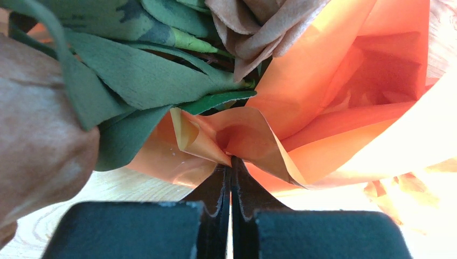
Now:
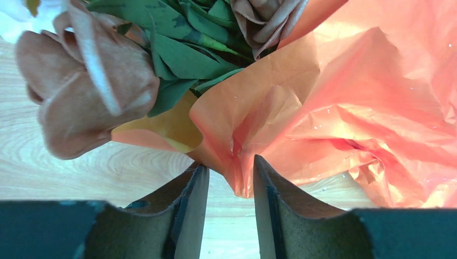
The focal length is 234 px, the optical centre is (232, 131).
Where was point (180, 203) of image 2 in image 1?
on the gripper
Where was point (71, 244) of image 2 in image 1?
on the gripper
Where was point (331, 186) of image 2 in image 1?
hidden
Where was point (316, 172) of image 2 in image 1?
hidden
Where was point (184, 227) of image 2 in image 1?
on the gripper
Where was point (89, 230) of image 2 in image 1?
on the gripper
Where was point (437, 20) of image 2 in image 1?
out of view
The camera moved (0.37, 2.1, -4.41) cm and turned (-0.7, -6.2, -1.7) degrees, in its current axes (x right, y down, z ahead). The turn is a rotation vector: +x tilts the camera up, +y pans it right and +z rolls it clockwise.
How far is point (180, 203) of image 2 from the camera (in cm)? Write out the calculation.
In image 1: it moves with the camera, so can't triangulate
Depth ≈ 7.6 cm
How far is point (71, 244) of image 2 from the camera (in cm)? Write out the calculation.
In image 1: it moves with the camera, so can't triangulate
Depth ≈ 3.0 cm
